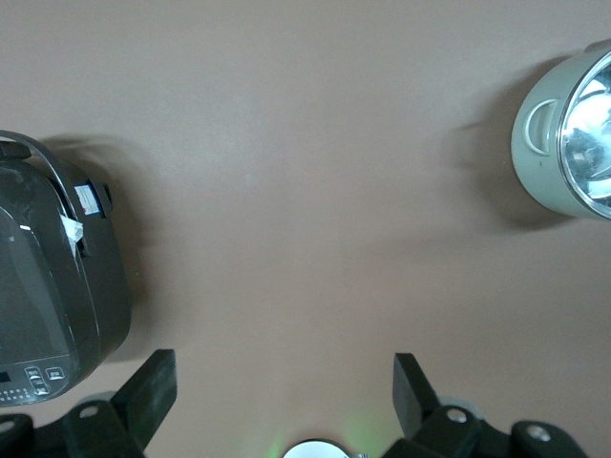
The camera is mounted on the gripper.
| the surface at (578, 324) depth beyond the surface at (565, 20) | 96 mm |
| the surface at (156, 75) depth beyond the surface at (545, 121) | 114 mm |
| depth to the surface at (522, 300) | 653 mm |
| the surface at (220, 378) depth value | 701 mm |
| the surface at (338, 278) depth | 655 mm |
